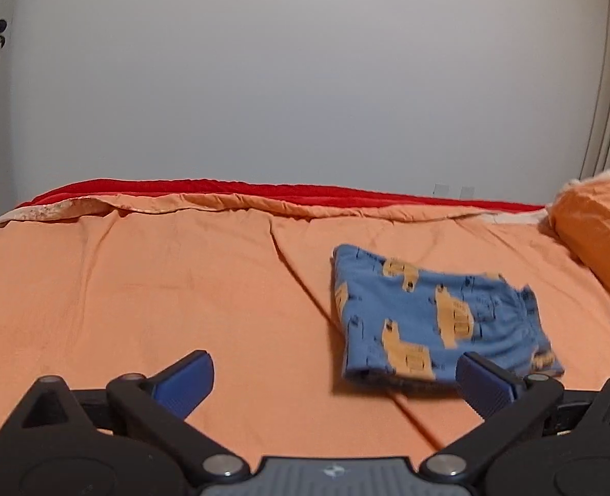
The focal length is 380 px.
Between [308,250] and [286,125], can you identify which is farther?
[286,125]

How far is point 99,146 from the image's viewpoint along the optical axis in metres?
1.282

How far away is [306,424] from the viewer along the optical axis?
0.249 meters

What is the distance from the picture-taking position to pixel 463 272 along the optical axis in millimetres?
493

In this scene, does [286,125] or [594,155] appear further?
[594,155]

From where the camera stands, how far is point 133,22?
112.1 centimetres

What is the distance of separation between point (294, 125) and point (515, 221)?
976mm

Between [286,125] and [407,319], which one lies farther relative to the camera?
[286,125]

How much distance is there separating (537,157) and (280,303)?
215.2 cm

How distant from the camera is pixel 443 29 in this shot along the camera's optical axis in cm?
142.7

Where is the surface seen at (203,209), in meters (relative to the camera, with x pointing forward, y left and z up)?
(0.575, 0.156, 0.060)

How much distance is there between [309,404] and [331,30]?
4.745 feet

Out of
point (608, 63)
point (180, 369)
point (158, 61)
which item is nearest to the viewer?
point (180, 369)

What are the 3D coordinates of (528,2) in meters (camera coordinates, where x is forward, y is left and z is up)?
(1.434, -1.127, 1.306)

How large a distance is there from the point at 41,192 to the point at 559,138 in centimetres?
273.5

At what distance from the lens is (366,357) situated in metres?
0.283

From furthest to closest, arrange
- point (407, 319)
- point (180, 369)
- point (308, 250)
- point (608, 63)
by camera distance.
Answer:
point (608, 63) > point (308, 250) > point (407, 319) > point (180, 369)

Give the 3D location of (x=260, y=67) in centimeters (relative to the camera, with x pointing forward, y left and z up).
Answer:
(133.3, 17.7, 68.5)

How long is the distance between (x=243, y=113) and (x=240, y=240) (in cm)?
104.2

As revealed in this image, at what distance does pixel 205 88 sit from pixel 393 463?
1.459 m

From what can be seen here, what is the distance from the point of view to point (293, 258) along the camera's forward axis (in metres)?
0.467

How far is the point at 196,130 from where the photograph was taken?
137.4 centimetres

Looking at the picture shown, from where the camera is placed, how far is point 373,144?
160.2 centimetres
